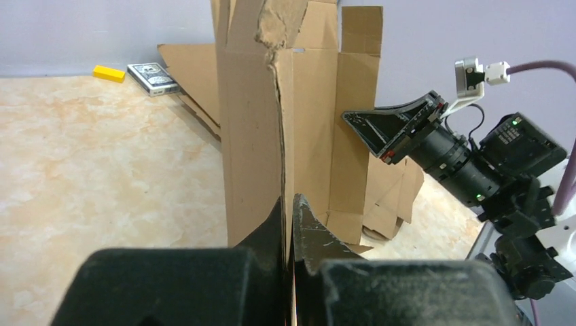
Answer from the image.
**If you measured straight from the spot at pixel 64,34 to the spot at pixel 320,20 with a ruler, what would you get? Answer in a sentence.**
From the spot at pixel 64,34 to the spot at pixel 320,20 it is 47.1 cm.

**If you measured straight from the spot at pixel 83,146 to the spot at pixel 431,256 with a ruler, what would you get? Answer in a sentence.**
From the spot at pixel 83,146 to the spot at pixel 431,256 it is 62.6 cm.

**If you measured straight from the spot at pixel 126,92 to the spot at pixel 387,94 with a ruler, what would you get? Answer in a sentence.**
From the spot at pixel 126,92 to the spot at pixel 387,94 it is 67.4 cm.

